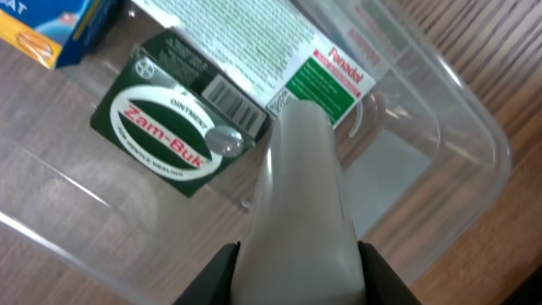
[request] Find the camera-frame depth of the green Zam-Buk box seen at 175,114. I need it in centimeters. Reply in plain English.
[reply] The green Zam-Buk box seen at 175,114 sits about 16.3 centimetres away.
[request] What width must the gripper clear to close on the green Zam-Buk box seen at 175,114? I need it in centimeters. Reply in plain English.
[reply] Just about 6.3 centimetres.
